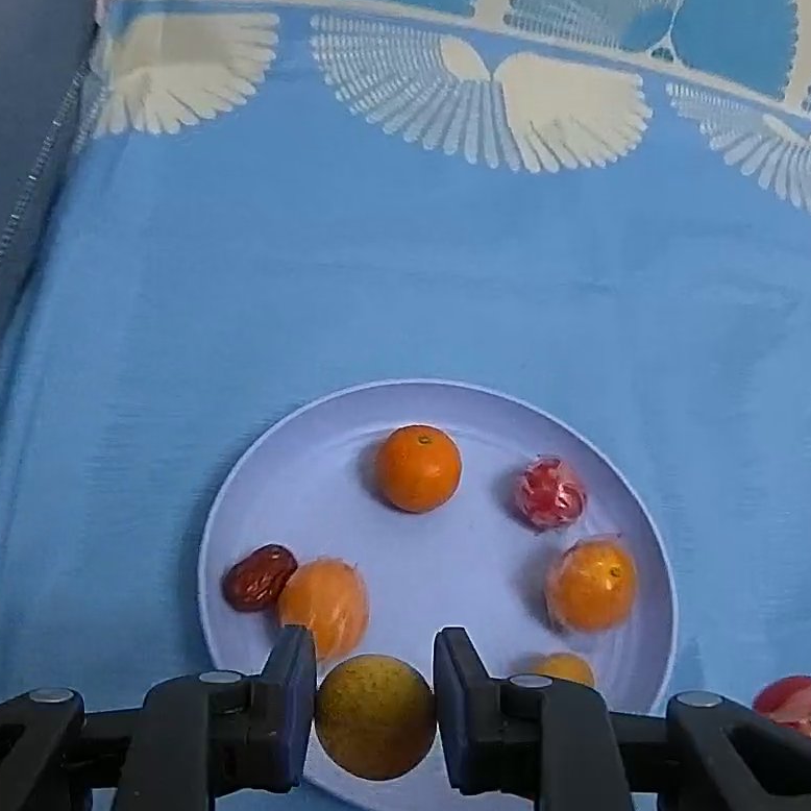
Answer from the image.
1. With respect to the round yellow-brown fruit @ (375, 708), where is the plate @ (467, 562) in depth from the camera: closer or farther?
farther
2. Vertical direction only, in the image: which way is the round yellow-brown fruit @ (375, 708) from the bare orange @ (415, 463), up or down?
down
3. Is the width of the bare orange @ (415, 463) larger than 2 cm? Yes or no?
Yes
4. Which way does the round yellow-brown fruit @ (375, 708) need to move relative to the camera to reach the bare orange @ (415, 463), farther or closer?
farther
